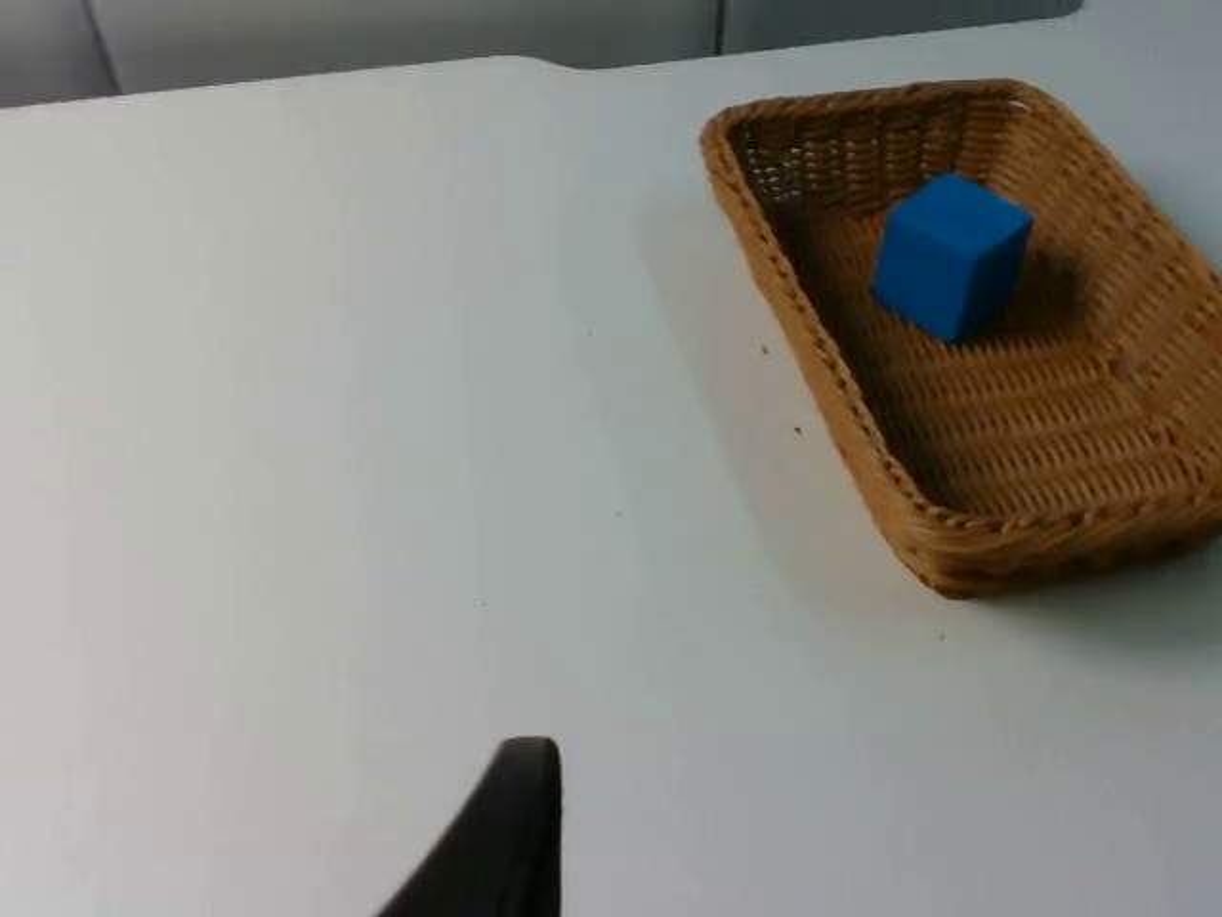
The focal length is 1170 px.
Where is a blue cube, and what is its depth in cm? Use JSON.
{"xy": [951, 255], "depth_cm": 53.8}
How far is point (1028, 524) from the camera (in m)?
0.422
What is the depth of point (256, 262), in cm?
61.5
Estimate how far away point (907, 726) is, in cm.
44.3
